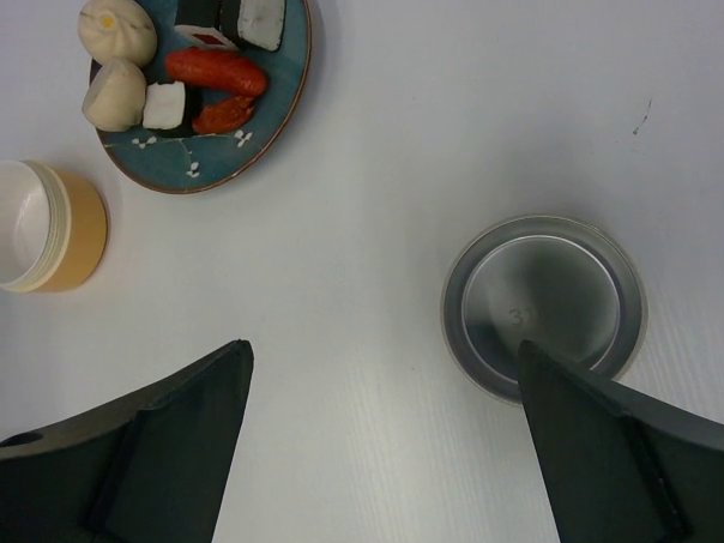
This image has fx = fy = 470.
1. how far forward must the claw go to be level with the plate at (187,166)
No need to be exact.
247 mm
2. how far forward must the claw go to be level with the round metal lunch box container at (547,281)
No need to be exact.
122 mm
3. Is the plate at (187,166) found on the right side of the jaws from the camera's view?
no
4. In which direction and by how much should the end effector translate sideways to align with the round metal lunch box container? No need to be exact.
right by 106 mm
